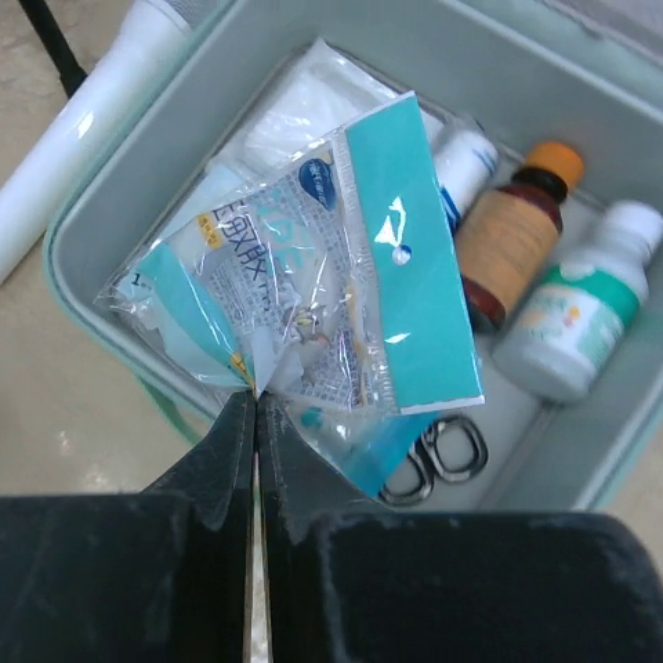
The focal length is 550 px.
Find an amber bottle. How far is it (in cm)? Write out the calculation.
Position in the image: (510, 231)
Edges: (475, 207), (547, 254)
Apparent span = sqrt((547 - 475)^2 + (254 - 207)^2) = 86 px
Actual span: about 4.1 cm
Depth = focal length * actual span / apparent span = 550 * 4.1 / 86 = 26.2 cm
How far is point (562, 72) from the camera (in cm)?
24.2
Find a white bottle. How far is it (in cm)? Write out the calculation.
Position in the image: (572, 323)
Edges: (528, 390), (648, 208)
Apparent span = sqrt((648 - 528)^2 + (390 - 208)^2) = 218 px
Actual span: about 10.6 cm
Depth = focal length * actual span / apparent span = 550 * 10.6 / 218 = 26.7 cm
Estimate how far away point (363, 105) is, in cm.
30.6
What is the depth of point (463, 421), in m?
0.276
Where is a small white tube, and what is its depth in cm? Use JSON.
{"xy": [155, 33], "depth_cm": 30.1}
